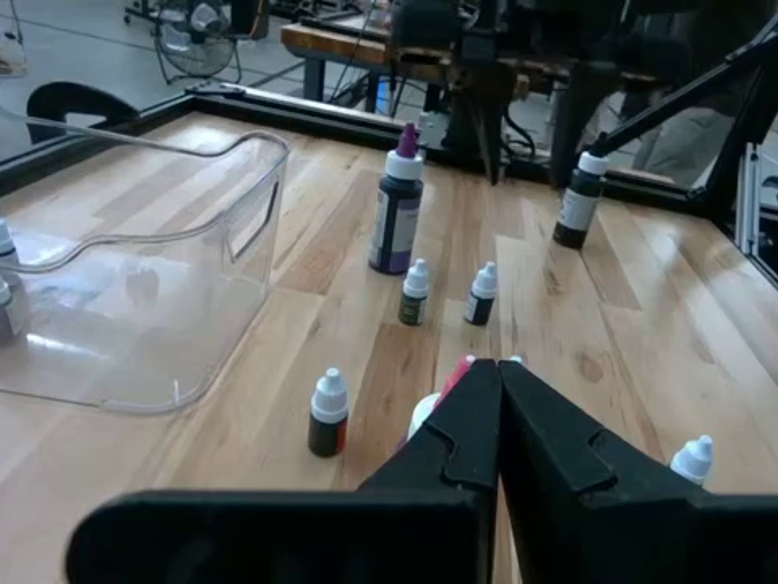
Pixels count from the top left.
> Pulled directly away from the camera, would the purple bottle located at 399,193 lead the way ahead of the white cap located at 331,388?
yes
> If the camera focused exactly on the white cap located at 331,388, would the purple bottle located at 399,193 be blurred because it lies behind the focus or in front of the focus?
behind the focus
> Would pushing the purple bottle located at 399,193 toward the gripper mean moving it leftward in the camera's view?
no
